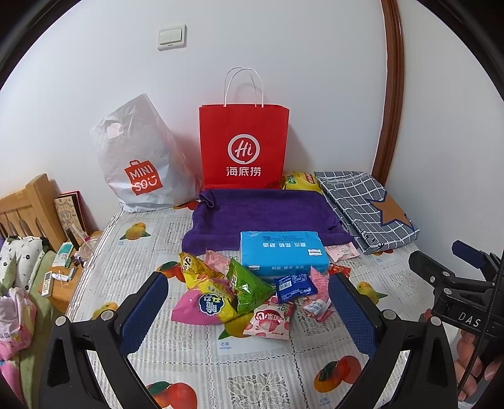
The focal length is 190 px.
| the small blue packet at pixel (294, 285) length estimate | 6 cm |
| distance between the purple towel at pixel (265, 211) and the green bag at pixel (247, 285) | 29 cm |
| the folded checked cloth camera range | 52 cm |
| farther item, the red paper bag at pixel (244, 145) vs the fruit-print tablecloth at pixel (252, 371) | the red paper bag |
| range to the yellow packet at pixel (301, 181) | 59 cm |
